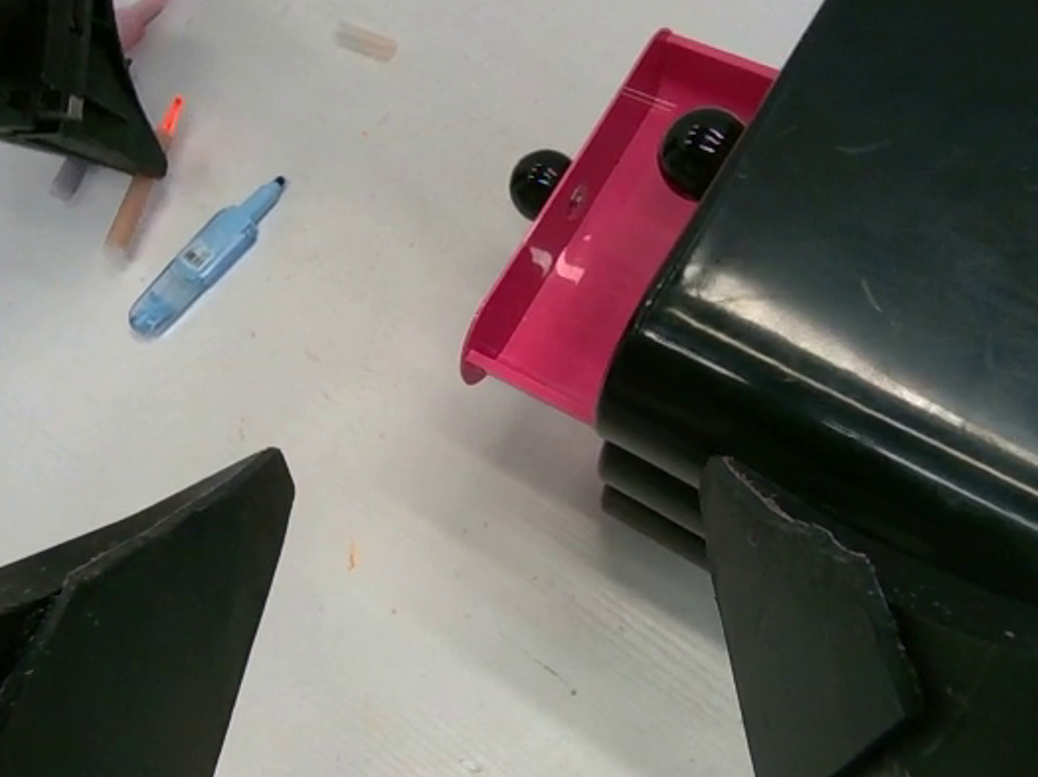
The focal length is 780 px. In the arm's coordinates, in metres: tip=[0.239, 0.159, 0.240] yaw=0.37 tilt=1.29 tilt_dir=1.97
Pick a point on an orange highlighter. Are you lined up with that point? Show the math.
Orange highlighter: pixel (133, 206)
Where the gripper would land if it went straight down: (564, 612)
Error right in the image ≈ -0.249 m
Error up in the image ≈ 0.230 m
Image right, in the arm's axes = (cos(yaw), sin(yaw)) = (cos(0.37), sin(0.37)) = (0.932, 0.362)
Image up, in the arm's axes = (-sin(yaw), cos(yaw)) = (-0.362, 0.932)
Move = error right × image right + error up × image up = -0.249 × (0.932, 0.362) + 0.230 × (-0.362, 0.932) = (-0.315, 0.124) m
Goal = tip + move = (0.239, 0.159) + (-0.315, 0.124) = (-0.076, 0.283) m
Length of the move = √((-0.315)² + 0.124²) = 0.339 m
Lined up (within 0.02 m)? 0.339 ≥ 0.02, so no
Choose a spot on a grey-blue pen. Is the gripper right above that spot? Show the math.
Grey-blue pen: pixel (230, 234)
Where the gripper would land if it went straight down: (564, 612)
Error right in the image ≈ -0.182 m
Error up in the image ≈ 0.203 m
Image right, in the arm's axes = (cos(yaw), sin(yaw)) = (cos(0.37), sin(0.37)) = (0.932, 0.362)
Image up, in the arm's axes = (-sin(yaw), cos(yaw)) = (-0.362, 0.932)
Move = error right × image right + error up × image up = -0.182 × (0.932, 0.362) + 0.203 × (-0.362, 0.932) = (-0.243, 0.123) m
Goal = tip + move = (0.239, 0.159) + (-0.243, 0.123) = (-0.004, 0.282) m
Length of the move = √((-0.243)² + 0.123²) = 0.272 m
Lined up (within 0.02 m)? 0.272 ≥ 0.02, so no
